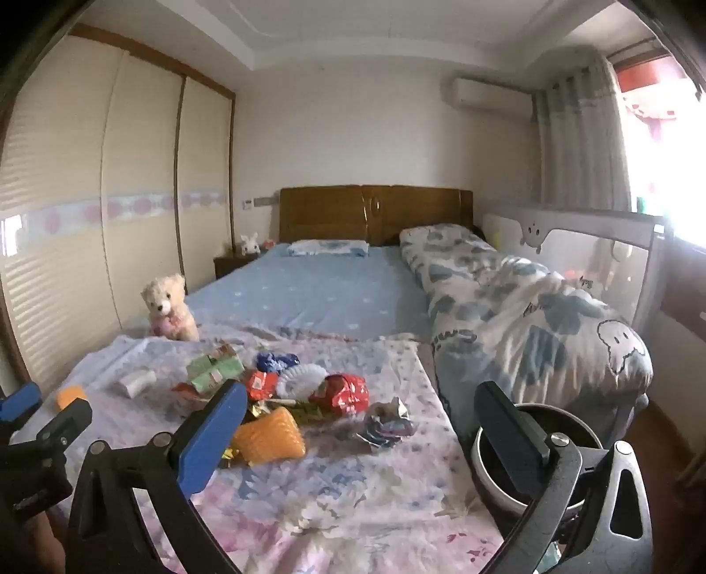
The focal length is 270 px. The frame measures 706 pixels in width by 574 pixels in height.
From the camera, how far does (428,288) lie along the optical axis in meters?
1.088

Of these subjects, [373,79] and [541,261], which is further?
[373,79]

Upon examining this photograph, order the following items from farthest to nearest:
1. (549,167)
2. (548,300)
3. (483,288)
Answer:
(549,167) → (483,288) → (548,300)

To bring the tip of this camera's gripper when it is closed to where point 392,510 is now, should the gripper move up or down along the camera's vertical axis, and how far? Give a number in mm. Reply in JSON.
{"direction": "down", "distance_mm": 178}

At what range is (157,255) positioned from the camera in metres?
1.528

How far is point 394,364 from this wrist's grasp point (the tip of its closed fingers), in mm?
387

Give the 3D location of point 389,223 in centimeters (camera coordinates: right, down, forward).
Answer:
(26.2, -69.3, 231.0)

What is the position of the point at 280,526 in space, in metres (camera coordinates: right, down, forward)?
(-0.079, 0.224, 0.196)

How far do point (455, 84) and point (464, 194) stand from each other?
3.595ft

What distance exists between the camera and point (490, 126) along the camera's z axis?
6.444 ft

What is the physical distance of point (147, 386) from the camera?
388 mm

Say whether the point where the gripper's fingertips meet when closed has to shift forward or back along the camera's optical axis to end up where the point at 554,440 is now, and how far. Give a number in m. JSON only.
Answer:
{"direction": "back", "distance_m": 0.068}

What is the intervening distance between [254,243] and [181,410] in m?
2.169

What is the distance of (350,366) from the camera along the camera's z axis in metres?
0.496

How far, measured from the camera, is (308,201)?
91.33 inches

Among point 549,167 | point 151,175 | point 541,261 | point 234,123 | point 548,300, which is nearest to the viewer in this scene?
point 548,300

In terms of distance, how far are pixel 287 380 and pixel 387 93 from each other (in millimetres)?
2627

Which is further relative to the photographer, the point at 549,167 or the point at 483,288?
the point at 549,167

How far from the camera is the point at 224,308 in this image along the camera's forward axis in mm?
987

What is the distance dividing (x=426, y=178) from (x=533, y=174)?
113.1 cm

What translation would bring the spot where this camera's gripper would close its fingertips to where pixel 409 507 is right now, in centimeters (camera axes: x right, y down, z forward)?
(5.1, 17.7, 9.2)

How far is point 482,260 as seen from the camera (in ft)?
4.239

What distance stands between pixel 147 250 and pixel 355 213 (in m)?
1.728

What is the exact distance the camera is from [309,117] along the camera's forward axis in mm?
2105

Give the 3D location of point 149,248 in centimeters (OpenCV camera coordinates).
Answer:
(-144.9, -37.5, 143.7)

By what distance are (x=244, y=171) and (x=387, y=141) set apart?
1417 millimetres
